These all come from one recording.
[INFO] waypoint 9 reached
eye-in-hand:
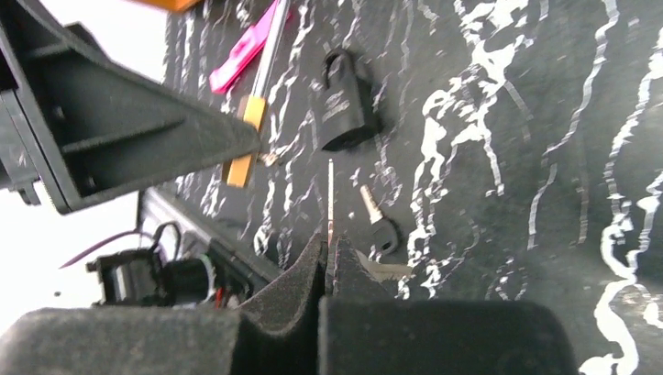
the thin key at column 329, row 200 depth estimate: 38.2 centimetres
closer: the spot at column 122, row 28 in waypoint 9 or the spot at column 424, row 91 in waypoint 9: the spot at column 424, row 91 in waypoint 9
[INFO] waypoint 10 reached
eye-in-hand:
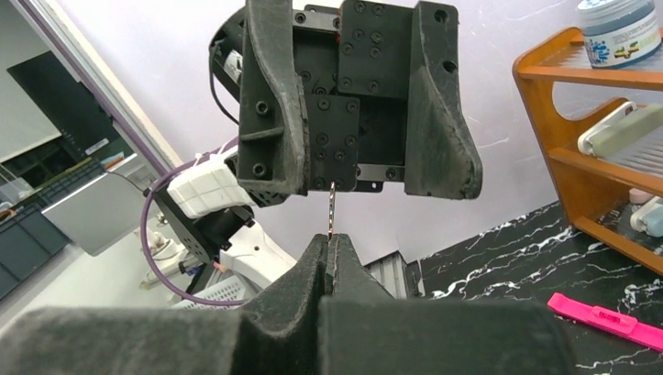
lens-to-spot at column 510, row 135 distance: 72.5 centimetres
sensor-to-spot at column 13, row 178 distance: 267.0 centimetres
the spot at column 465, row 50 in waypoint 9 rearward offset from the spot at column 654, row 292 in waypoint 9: 8.1 centimetres
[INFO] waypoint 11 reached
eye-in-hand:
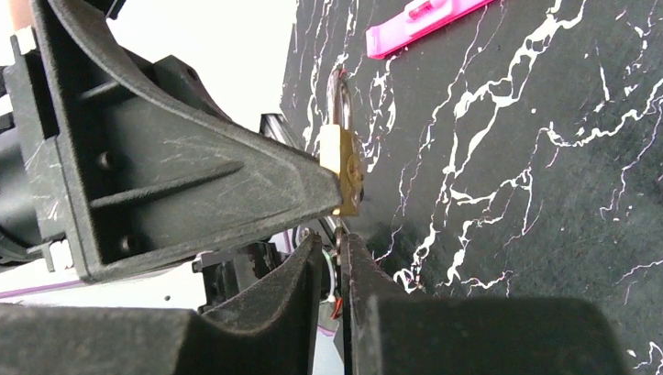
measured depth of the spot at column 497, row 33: 24.9 centimetres
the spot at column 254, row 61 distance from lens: 61.5 centimetres
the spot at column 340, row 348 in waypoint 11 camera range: 48.0 centimetres
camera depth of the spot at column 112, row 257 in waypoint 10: 232.1 centimetres
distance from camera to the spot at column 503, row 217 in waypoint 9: 25.4 centimetres
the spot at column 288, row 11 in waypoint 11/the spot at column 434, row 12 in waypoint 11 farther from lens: the spot at column 288, row 11 in waypoint 11
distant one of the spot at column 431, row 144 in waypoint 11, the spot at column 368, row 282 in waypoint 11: the spot at column 431, row 144 in waypoint 11
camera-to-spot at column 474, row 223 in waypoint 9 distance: 27.0 centimetres
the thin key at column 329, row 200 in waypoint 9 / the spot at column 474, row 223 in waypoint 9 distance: 15.1 centimetres
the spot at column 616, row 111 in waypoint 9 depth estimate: 20.7 centimetres
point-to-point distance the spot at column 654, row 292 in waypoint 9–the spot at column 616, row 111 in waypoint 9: 9.7 centimetres
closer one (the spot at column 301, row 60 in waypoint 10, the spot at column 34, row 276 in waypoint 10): the spot at column 301, row 60 in waypoint 10
